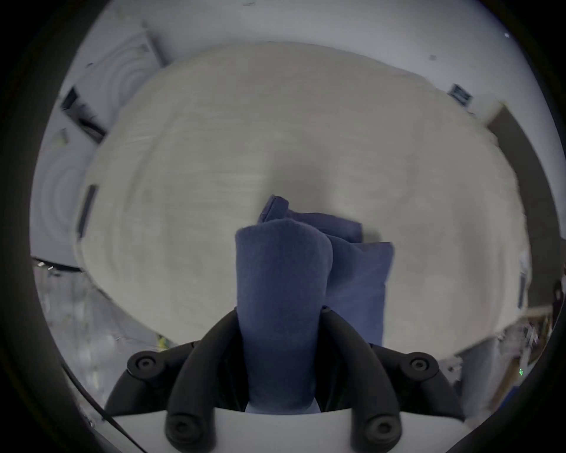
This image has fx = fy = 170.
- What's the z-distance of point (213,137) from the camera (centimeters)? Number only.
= 28
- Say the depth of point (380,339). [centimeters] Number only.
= 18
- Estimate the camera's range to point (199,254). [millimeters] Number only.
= 224
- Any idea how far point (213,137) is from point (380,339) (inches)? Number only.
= 18
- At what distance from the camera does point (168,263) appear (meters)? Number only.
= 0.22
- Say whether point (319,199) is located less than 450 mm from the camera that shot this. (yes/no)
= Yes
